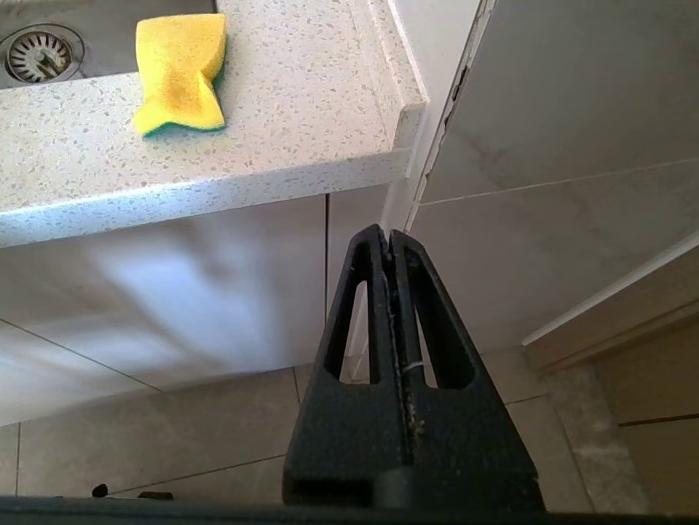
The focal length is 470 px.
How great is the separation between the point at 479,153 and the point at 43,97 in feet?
1.01

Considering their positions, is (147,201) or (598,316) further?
(598,316)

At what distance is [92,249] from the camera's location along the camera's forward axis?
40.8 cm

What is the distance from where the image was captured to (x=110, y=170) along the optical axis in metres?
0.30

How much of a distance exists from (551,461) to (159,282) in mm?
1019

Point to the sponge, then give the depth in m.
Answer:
[183,73], 0.312 m

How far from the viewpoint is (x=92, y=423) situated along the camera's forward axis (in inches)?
43.83

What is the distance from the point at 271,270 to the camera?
21.89 inches

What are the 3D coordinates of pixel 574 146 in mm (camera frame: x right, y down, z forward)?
(161, -84, 337)

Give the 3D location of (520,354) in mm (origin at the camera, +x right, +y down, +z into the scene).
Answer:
(438, 235, 1212)

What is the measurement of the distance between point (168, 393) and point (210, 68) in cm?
100.6

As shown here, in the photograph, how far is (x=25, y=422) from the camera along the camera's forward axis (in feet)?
3.64

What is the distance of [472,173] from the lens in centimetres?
33.9

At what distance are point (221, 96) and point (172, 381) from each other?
0.86 meters

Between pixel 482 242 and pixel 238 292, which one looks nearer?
pixel 482 242

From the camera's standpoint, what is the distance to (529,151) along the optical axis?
33.0cm

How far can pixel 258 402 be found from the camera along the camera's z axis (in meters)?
1.15

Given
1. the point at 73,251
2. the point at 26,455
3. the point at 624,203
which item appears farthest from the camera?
the point at 26,455
